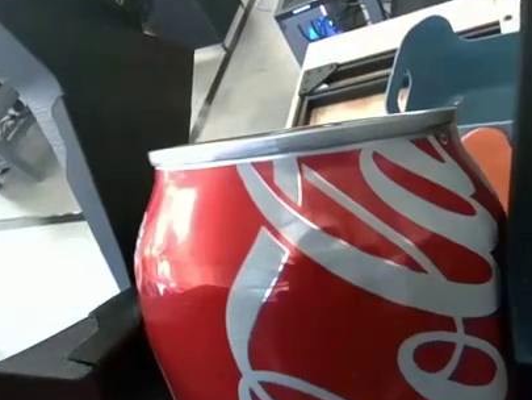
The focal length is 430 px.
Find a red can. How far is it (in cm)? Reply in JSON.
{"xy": [319, 273], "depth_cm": 5.7}
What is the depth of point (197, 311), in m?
0.06
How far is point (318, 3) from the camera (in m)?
1.55
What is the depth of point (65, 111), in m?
0.09
